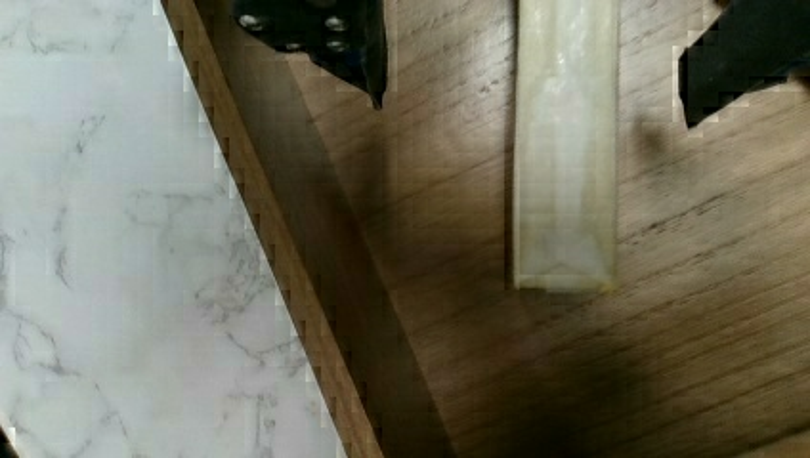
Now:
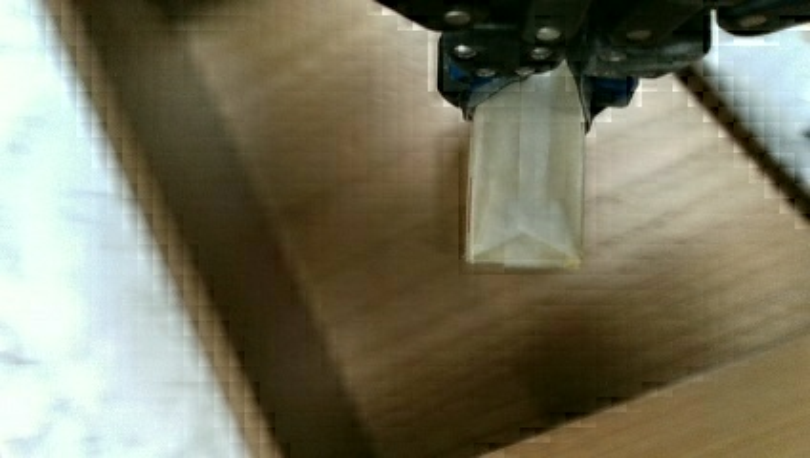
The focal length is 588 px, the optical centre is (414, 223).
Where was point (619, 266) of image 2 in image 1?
[743, 268]
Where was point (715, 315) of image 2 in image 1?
out of view
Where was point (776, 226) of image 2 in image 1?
out of view
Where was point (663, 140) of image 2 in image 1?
[790, 130]
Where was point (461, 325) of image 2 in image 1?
[564, 333]
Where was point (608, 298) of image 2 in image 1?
[730, 304]
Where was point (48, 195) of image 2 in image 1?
[106, 195]
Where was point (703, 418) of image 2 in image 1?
out of view
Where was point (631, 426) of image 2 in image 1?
out of view
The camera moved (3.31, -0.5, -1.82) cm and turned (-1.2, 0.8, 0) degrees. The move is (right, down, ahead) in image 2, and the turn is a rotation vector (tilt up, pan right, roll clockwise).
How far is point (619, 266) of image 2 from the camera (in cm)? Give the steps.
In image 1: (743, 268)
Lens distortion: small
Without the rotation = (743, 268) rotated by (1.2, -0.8, 0) degrees = (732, 255)
Shift in x = 732 - 619 = 113 px
Pixels from centre = 732 - 414 = 318 px
Depth = (focal length * move right - pixels from centre * move ahead) / shift = (588 * 3.31 - 318 * (-1.82)) / 113 = (1946.28 - (-578.76)) / 113 = 2525.04 / 113 = 22.3 cm
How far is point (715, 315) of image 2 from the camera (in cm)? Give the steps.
In image 1: out of view, so can't triangulate
Estimated depth ≈ 22.2 cm
